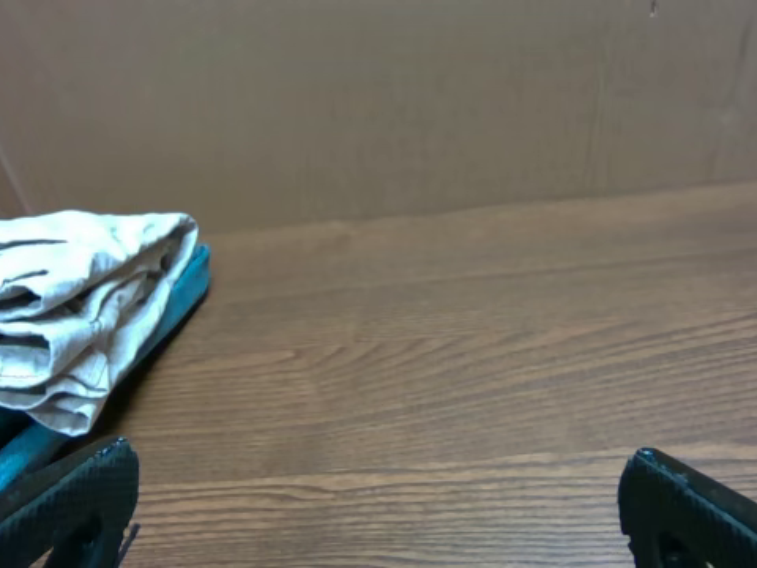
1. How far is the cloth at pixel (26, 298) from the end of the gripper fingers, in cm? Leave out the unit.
27.4
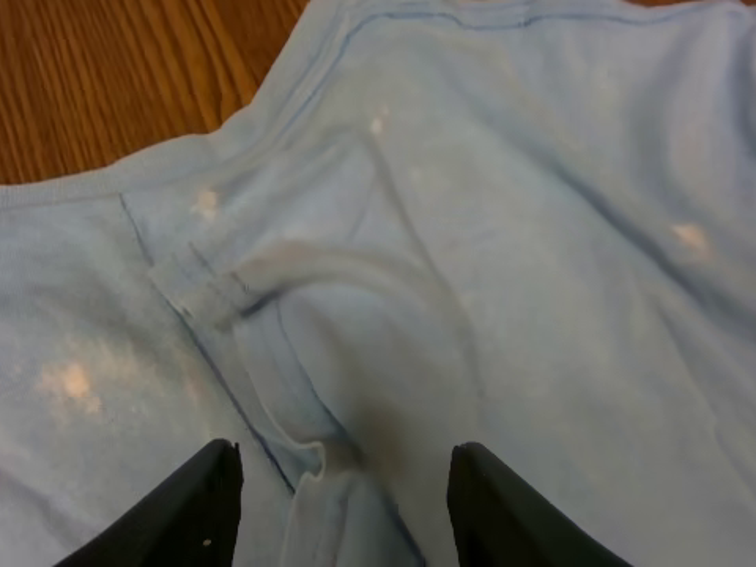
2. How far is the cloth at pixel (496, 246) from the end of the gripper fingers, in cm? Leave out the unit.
10.4
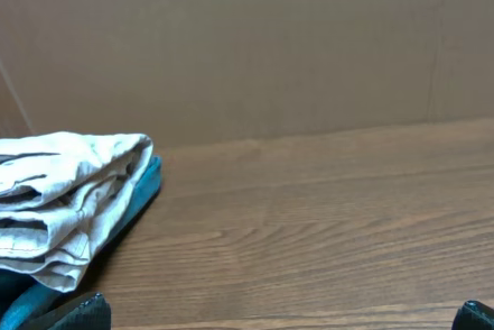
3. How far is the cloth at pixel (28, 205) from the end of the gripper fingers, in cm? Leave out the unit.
26.2
